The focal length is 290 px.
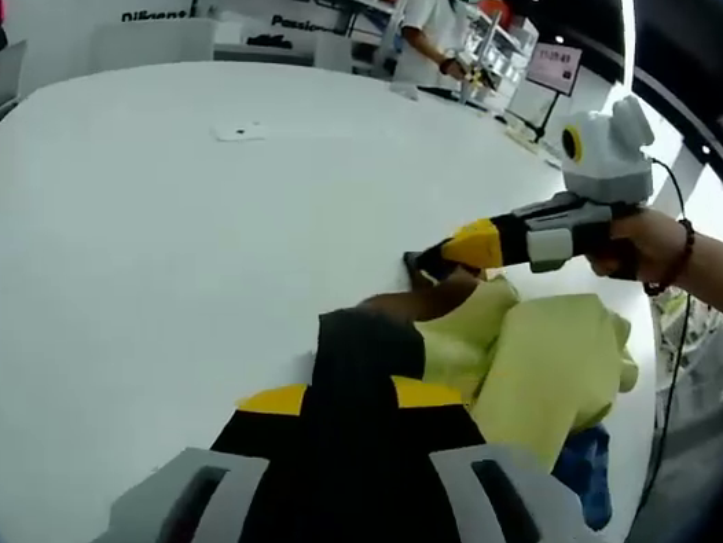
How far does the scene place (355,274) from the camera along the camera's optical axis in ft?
0.649

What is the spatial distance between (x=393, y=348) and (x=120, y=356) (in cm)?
13.4

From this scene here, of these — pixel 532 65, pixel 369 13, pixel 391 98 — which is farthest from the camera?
pixel 369 13

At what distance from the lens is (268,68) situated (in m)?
0.641

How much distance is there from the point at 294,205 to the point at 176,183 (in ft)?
0.345

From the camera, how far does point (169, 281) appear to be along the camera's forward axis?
14.3cm

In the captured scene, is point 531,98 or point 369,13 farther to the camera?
point 369,13

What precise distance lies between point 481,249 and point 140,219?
0.239m

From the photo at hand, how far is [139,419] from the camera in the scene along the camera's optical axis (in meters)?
0.089

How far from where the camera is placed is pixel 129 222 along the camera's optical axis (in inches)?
6.19

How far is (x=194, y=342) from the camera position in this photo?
12.6 cm

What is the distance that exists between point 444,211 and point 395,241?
4.05 inches

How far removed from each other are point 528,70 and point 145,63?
2405 mm

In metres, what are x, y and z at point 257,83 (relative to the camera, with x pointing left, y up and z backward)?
(0.212, 0.391, -0.488)

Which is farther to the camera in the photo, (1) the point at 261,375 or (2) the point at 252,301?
(2) the point at 252,301

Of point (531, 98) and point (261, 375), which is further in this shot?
point (531, 98)

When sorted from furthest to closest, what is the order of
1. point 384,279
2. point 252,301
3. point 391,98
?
point 391,98
point 384,279
point 252,301

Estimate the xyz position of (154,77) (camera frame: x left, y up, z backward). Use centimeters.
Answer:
(43.8, 40.9, -40.0)

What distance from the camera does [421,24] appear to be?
96.5 cm

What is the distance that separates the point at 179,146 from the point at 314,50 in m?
2.035

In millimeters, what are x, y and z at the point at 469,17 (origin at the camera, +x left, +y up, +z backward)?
(-576, 1243, -962)

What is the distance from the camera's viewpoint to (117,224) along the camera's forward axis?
0.496 feet

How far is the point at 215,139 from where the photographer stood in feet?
0.879
